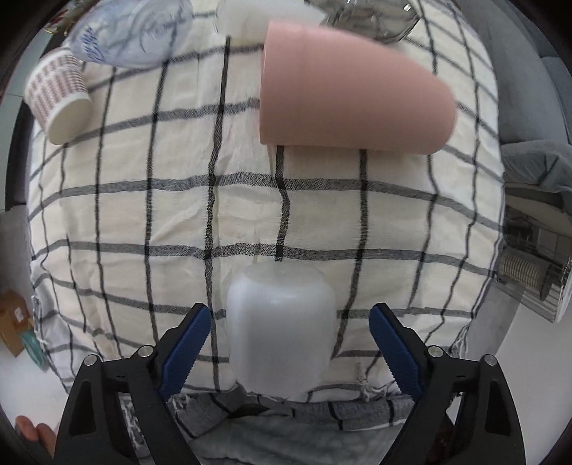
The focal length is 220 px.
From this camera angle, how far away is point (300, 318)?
98mm

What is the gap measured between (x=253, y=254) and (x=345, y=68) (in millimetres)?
126

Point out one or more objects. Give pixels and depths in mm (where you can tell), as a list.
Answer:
- white translucent cup (281, 328): 97 mm
- pink cup (350, 104): 76 mm
- heater (532, 282)
- checked tablecloth (178, 214): 142 mm

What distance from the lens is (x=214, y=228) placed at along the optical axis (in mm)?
146

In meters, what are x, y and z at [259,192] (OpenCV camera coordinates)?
(-0.020, -0.035, 0.141)

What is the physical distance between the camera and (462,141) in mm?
134

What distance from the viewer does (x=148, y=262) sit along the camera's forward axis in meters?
0.150

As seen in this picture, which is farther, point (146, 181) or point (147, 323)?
point (147, 323)

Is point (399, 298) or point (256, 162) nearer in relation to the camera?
point (256, 162)

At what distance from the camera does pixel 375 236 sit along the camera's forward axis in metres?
0.154

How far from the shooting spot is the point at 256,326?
9.7 centimetres

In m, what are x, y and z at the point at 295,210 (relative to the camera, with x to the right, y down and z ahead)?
(0.004, -0.024, 0.146)

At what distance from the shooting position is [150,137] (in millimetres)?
127

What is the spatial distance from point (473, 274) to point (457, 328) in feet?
0.219

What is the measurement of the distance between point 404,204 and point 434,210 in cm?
3.1

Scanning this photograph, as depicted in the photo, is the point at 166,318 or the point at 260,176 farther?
the point at 166,318

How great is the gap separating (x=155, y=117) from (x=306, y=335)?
179 millimetres

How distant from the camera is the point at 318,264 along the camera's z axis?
15.7 cm
